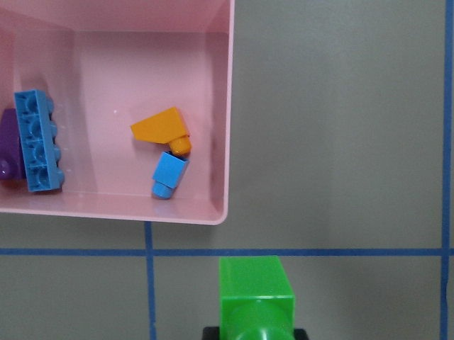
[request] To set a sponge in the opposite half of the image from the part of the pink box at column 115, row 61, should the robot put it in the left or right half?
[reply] right
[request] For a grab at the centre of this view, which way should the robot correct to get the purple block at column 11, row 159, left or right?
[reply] left
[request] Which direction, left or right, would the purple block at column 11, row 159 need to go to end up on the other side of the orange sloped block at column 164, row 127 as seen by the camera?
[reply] right
